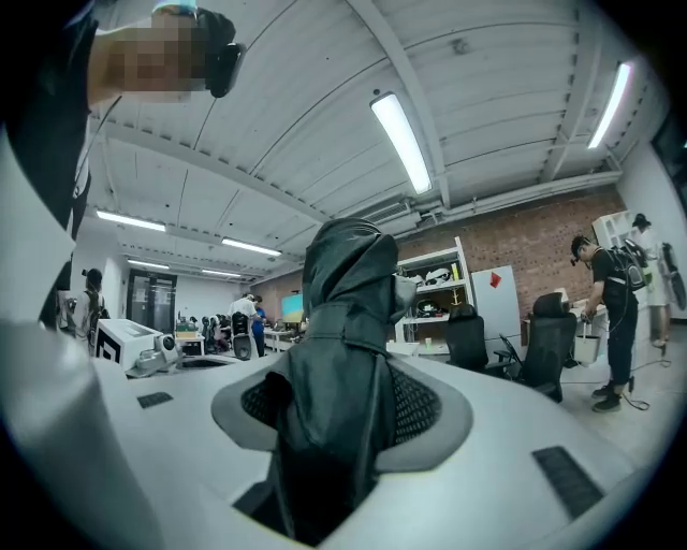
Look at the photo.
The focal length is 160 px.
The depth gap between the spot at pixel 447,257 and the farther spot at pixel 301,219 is 0.7 m.
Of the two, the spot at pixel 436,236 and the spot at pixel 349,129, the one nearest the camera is the spot at pixel 349,129.
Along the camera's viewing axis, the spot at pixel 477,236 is 2.2 m out.
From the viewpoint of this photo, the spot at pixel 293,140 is 1.4 m away.
